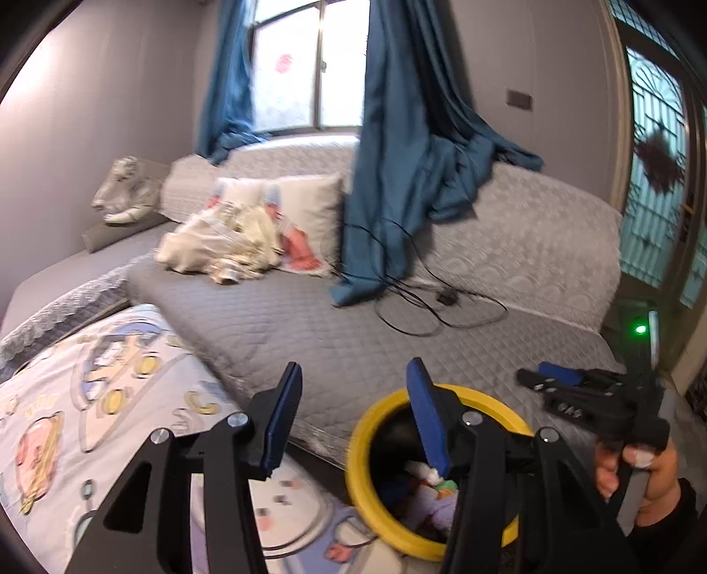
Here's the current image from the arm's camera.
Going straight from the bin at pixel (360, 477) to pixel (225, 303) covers 0.656 meters.
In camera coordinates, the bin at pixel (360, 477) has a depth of 0.253 meters.
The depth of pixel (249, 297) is 0.791 meters.
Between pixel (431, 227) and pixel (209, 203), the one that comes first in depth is pixel (431, 227).
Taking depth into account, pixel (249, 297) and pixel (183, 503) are 0.789 meters apart.
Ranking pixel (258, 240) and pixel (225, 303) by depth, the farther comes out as pixel (258, 240).
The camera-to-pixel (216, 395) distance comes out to 0.348 meters.
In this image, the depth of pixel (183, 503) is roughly 0.052 meters.
